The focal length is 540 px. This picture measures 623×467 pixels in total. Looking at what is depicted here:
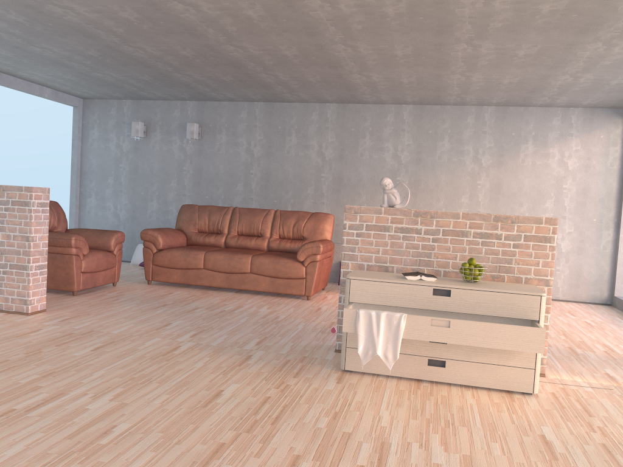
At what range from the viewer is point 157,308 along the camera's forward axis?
5.01 m

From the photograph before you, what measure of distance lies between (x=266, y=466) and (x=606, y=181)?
6.25 metres

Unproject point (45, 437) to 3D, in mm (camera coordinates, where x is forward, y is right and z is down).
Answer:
(2273, -1121, 860)

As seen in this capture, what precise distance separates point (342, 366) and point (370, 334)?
403 millimetres

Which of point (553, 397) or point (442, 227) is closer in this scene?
point (553, 397)

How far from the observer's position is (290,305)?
219 inches

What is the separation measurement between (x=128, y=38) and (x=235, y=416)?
3.79m

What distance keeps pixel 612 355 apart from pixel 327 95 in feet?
14.6

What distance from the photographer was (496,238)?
3605mm

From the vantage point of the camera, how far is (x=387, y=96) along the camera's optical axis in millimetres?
6847

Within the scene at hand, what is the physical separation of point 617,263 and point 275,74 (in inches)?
188

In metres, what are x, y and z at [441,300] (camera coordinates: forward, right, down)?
(3.26, 0.78, 0.41)

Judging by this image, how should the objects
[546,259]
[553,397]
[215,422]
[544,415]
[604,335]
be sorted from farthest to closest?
[604,335]
[546,259]
[553,397]
[544,415]
[215,422]

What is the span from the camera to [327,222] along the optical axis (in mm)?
6594

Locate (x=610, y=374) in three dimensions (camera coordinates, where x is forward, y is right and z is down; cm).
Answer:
(373, 207, 97)

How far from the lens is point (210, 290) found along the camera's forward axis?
242 inches

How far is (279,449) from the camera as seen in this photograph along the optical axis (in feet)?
7.51

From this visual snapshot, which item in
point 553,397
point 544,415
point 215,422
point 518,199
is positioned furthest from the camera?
point 518,199

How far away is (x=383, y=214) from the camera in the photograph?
12.4ft

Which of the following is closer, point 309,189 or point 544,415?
point 544,415

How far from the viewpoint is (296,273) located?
19.3ft

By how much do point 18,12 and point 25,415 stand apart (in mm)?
3444

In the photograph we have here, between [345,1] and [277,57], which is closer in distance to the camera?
[345,1]
